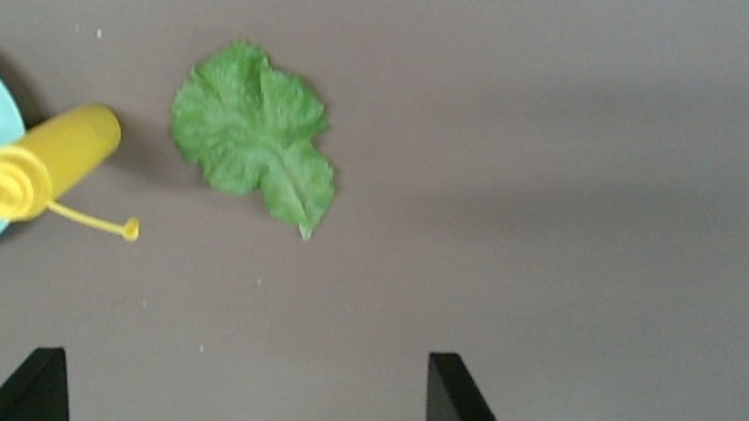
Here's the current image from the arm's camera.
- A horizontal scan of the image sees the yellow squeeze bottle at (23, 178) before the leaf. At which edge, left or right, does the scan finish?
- right
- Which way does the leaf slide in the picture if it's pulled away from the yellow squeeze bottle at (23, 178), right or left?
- right
